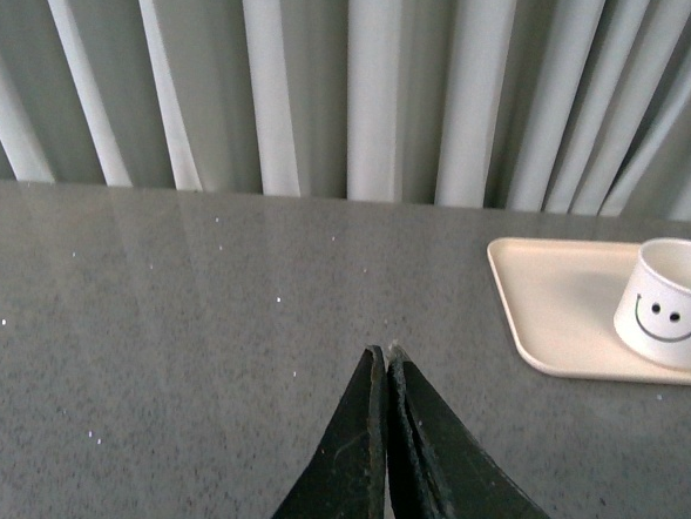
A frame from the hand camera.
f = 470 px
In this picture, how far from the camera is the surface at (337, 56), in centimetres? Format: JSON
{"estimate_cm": 61.4}
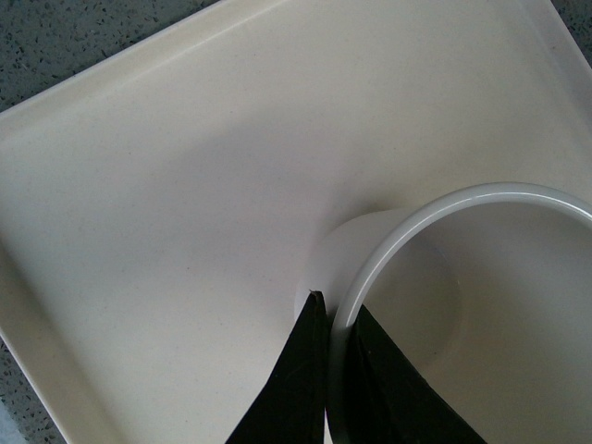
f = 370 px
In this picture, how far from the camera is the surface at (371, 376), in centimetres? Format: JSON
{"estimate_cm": 6.8}
